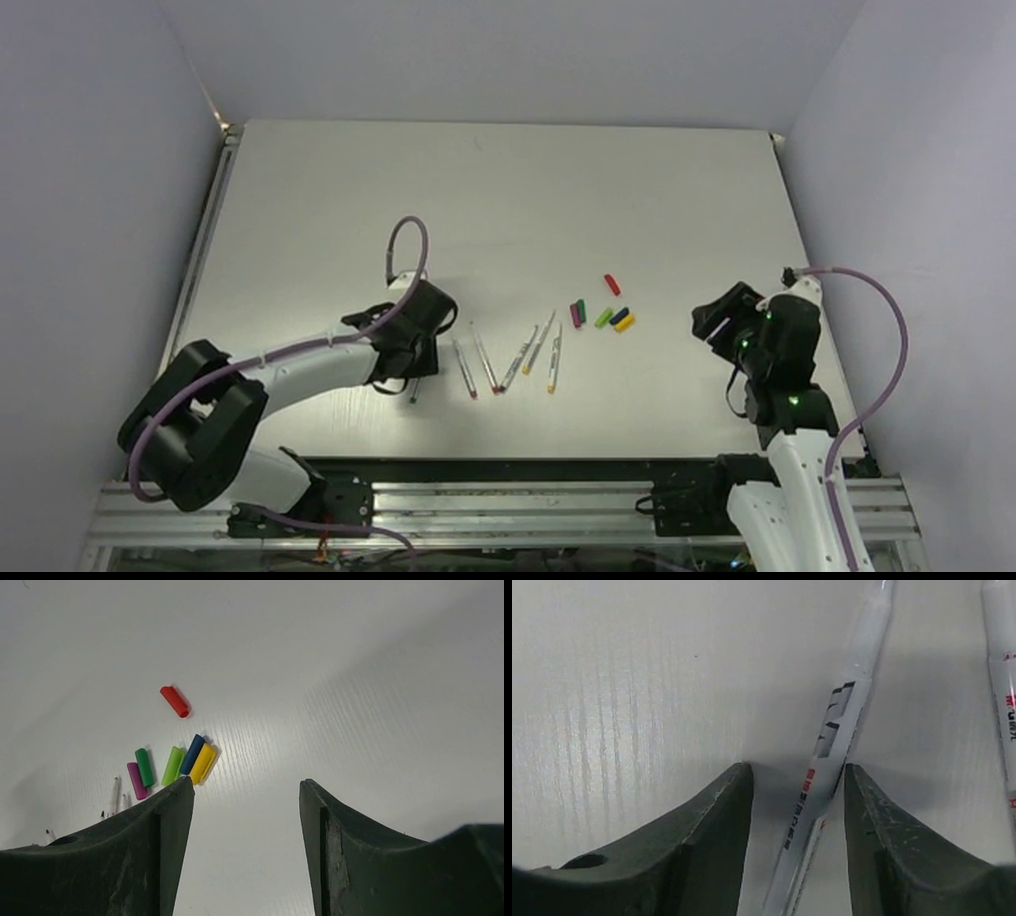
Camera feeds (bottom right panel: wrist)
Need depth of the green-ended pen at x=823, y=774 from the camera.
15.0 centimeters

